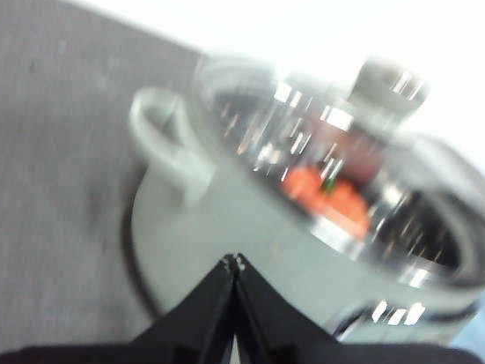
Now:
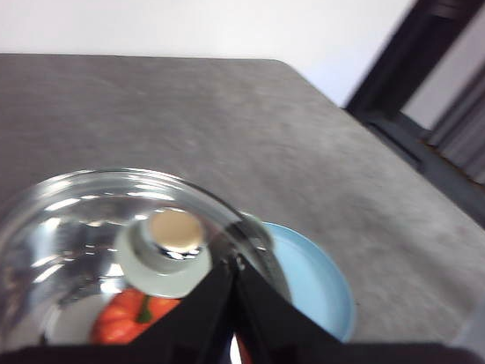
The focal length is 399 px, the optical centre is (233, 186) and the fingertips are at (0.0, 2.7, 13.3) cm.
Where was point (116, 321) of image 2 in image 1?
[302, 178]
